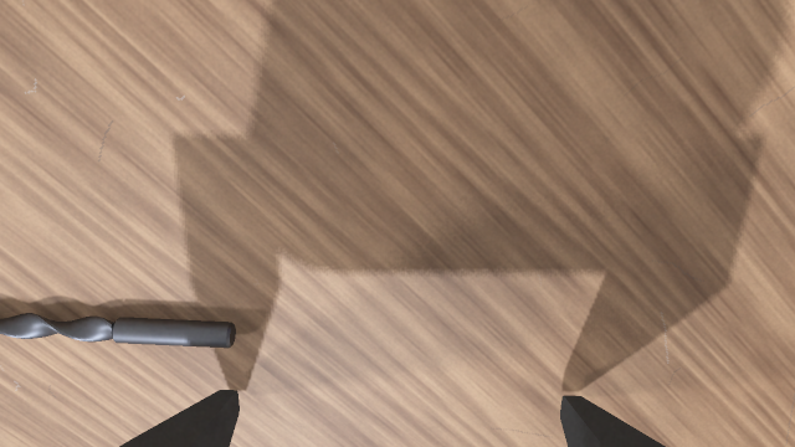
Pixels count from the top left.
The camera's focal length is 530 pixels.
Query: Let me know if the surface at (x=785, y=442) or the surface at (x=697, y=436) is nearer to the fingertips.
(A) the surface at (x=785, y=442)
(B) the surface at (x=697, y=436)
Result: B
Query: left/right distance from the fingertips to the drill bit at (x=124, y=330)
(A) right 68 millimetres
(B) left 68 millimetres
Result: B
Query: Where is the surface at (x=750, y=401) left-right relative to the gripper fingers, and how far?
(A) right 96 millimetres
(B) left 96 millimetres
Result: A
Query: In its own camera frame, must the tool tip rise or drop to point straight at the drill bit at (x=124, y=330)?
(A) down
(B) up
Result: B
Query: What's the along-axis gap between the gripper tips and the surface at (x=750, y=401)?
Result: 5 millimetres
